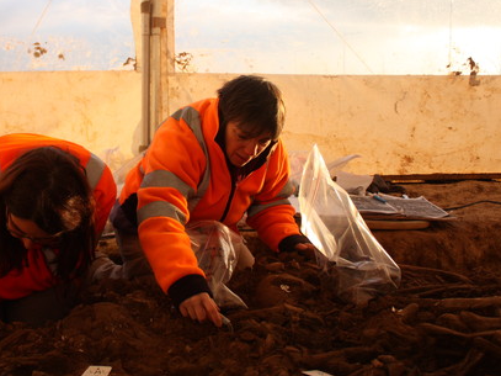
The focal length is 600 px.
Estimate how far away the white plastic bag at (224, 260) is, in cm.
236.9
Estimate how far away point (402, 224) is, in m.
3.430
